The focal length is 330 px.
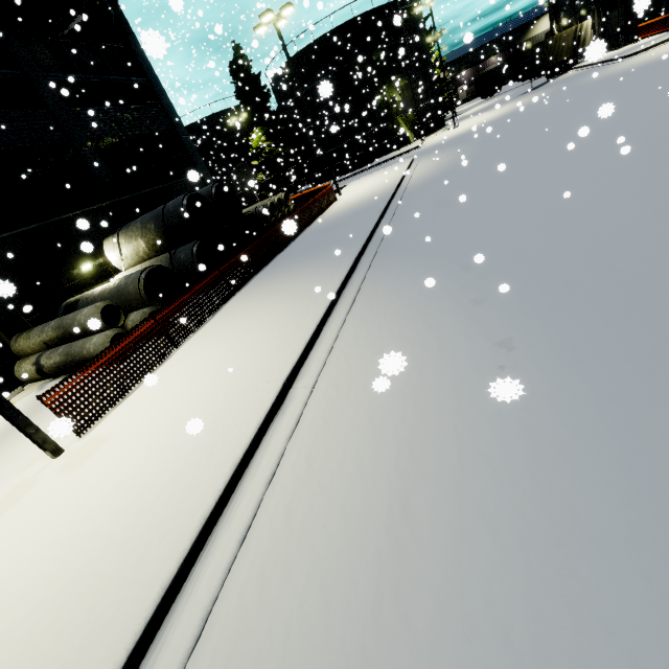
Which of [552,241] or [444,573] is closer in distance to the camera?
[444,573]

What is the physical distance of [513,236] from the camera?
6957 mm

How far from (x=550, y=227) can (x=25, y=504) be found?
34.1 feet

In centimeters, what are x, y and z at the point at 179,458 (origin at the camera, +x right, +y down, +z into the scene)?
(-214, 171, 462)

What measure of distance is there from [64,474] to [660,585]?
7415 millimetres

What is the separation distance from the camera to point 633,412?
116 inches

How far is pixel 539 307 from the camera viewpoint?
4.67 metres

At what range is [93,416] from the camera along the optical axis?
22.1ft

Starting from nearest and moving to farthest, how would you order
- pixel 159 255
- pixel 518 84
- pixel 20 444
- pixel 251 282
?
pixel 20 444
pixel 251 282
pixel 159 255
pixel 518 84

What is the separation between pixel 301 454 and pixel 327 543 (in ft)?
3.93

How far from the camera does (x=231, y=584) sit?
10.1 feet

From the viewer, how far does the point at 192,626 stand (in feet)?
9.29

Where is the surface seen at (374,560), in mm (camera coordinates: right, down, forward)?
(333, 1871, 2766)

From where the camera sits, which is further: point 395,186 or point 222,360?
point 395,186

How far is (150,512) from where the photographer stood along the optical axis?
394cm

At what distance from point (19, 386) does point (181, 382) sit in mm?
11014

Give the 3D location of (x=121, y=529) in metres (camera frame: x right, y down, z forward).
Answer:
(-2.46, 2.26, 3.87)

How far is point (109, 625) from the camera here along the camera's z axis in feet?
9.64

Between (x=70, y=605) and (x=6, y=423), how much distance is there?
956 centimetres

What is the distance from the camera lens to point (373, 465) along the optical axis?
3.56 metres

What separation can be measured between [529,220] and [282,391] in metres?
6.51

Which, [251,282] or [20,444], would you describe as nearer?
[20,444]

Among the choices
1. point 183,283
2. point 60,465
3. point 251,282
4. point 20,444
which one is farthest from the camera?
point 183,283
